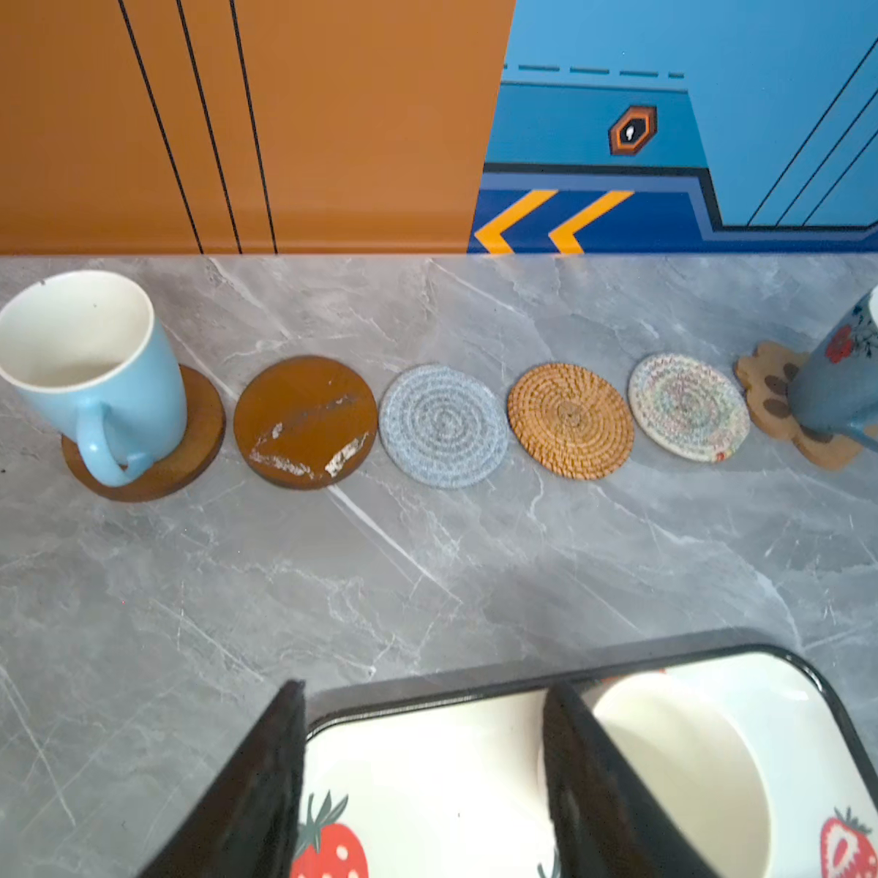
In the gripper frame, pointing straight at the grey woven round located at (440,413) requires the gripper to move down.
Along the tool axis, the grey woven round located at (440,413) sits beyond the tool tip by 304 millimetres.
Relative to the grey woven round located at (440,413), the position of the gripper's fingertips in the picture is lower.
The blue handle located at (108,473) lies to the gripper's left.
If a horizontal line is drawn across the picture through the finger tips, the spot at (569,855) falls below it.
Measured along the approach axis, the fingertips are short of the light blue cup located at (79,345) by 244 millimetres.
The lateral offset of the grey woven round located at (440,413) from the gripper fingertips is 17 millimetres to the right.
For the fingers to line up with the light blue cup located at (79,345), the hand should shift 216 millimetres to the left.
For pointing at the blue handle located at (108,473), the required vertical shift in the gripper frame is down.
